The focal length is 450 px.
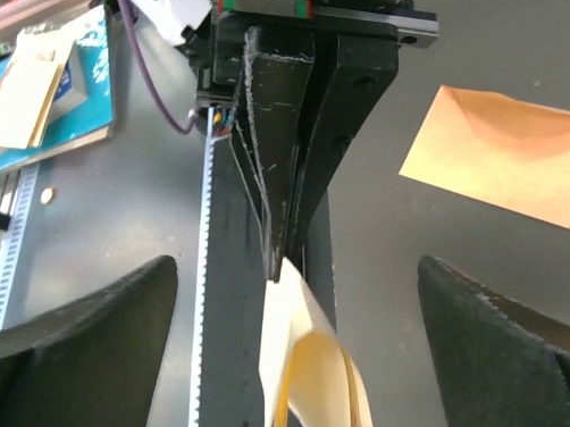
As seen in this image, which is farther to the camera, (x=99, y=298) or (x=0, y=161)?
(x=0, y=161)

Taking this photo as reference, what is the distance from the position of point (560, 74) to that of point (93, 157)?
63.2cm

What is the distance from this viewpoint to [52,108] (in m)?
0.71

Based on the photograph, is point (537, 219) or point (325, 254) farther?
point (325, 254)

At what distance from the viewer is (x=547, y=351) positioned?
74 mm

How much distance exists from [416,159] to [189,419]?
1.171 ft

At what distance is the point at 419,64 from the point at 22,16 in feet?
2.48

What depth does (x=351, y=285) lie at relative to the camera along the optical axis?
17.30 inches

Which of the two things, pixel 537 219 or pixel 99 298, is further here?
pixel 537 219

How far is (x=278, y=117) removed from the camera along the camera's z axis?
0.16m

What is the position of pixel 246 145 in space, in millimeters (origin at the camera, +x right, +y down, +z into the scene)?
(-18, -32, 209)

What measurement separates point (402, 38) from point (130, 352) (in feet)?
0.43

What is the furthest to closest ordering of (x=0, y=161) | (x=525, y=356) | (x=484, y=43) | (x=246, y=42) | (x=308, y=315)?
(x=0, y=161), (x=484, y=43), (x=308, y=315), (x=246, y=42), (x=525, y=356)

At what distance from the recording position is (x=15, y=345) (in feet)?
0.26

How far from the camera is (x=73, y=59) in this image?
28.56 inches

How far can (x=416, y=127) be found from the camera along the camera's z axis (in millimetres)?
463

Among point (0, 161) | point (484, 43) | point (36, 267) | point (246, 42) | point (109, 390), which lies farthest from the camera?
point (0, 161)

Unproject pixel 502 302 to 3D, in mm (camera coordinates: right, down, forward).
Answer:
(51, 21, 101)

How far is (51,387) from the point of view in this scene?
77 mm

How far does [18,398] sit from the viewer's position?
68 millimetres

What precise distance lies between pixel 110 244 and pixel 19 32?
46.5 centimetres

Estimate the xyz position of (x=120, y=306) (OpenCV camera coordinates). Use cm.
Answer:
(-3.8, 2.1, 10.4)

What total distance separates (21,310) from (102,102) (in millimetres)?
328
